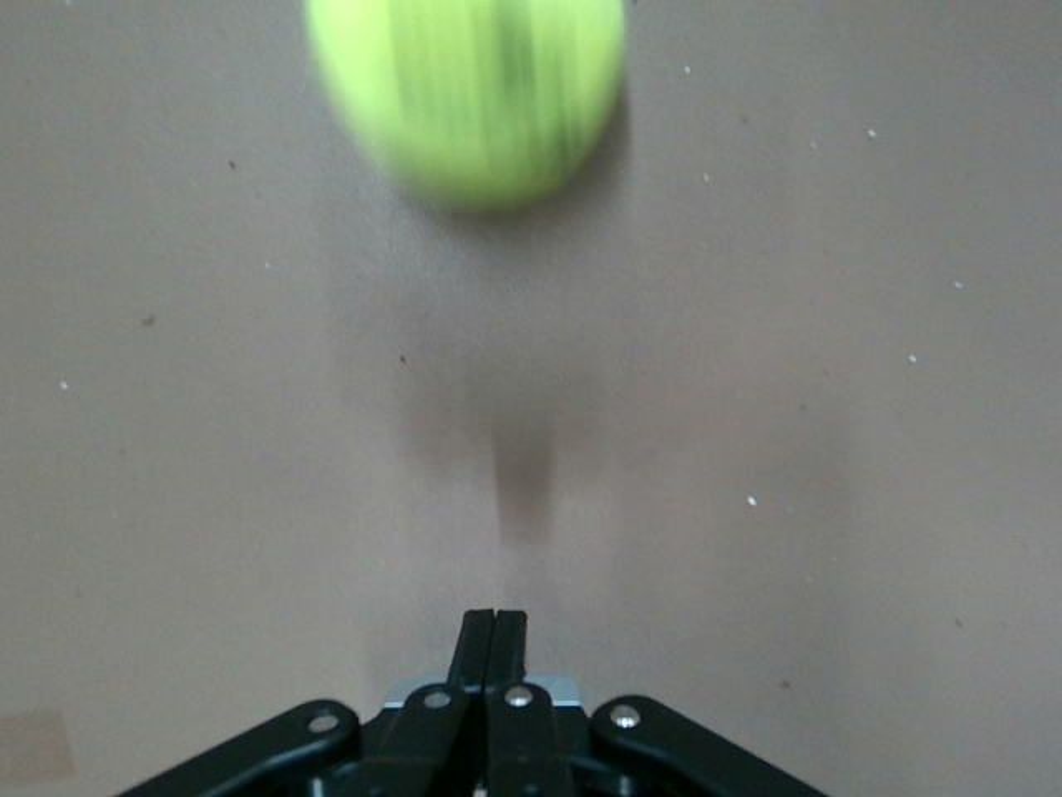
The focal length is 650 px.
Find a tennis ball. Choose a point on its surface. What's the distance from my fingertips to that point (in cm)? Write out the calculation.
Where the fingertips would meet: pixel (495, 648), depth ≈ 16.4 cm
Tennis ball: pixel (482, 100), depth ≈ 17.6 cm
Forward = object depth − fingertip depth = 17.6 − 16.4 = 1.2 cm
Right of the fingertips ≈ -0.5 cm
Down from the fingertips ≈ -14.6 cm
Distance = √(forward² + right² + down²) = √(1.2² + (-0.5)² + (-14.6)²) = 14.7 cm
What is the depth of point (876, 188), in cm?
18.2
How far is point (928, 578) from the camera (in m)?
0.197
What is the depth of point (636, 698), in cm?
11.3
